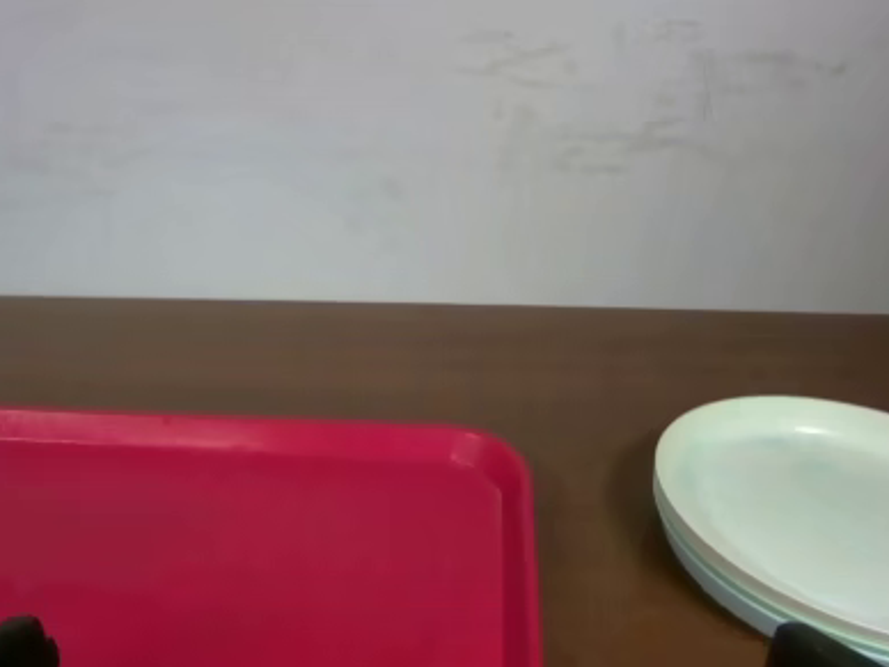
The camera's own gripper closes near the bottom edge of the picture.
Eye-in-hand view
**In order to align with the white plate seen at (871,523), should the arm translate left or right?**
Hmm, right.

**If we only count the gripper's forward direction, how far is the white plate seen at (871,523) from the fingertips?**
232 millimetres along the approach axis.

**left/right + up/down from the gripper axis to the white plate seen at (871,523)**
Shift 229 millimetres right and 142 millimetres down.

